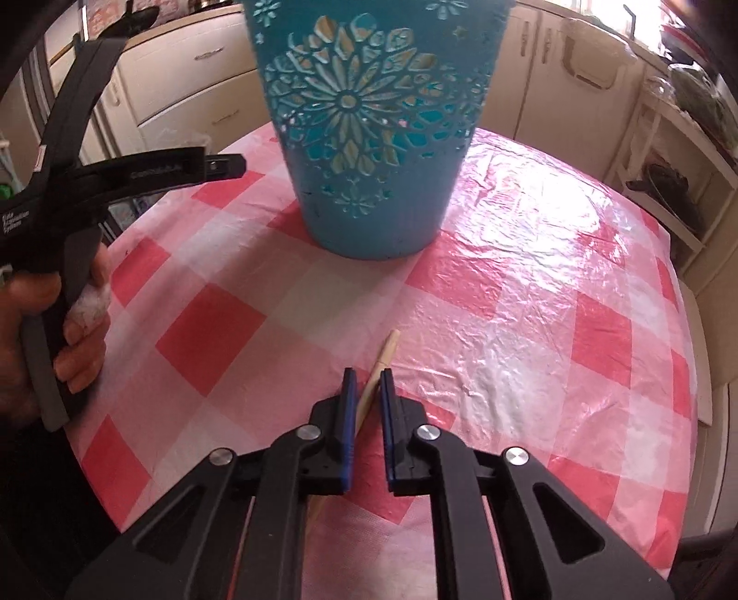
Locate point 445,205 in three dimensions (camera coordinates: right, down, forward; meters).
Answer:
(0.046, -0.062, 0.160)

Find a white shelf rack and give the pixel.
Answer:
(669, 184)

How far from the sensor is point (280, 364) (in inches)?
5.29

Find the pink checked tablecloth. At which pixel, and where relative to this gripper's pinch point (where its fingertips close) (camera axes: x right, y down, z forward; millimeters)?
[554,277], offset (126, -58, 37)

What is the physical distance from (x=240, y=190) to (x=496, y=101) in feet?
3.179

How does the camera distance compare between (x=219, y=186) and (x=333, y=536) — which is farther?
(x=219, y=186)

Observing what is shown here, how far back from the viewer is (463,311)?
15.2cm

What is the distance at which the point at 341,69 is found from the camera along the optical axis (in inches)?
2.92

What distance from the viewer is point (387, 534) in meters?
0.090

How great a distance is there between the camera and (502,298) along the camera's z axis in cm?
15.7

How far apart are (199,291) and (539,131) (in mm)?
1075

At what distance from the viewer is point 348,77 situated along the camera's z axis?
77 millimetres

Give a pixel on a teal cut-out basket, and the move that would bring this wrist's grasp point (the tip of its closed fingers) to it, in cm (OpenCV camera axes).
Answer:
(369, 138), offset (-0.1, -10.6, -2.8)

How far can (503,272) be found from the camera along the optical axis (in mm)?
167

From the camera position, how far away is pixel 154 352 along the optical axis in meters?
0.133

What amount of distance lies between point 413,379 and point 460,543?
0.304 feet

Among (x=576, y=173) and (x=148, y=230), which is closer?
(x=148, y=230)

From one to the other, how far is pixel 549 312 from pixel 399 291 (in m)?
0.096

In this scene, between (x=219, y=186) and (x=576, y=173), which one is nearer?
(x=219, y=186)

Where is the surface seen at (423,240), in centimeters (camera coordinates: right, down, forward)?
(3.2, -4.2, 16.9)
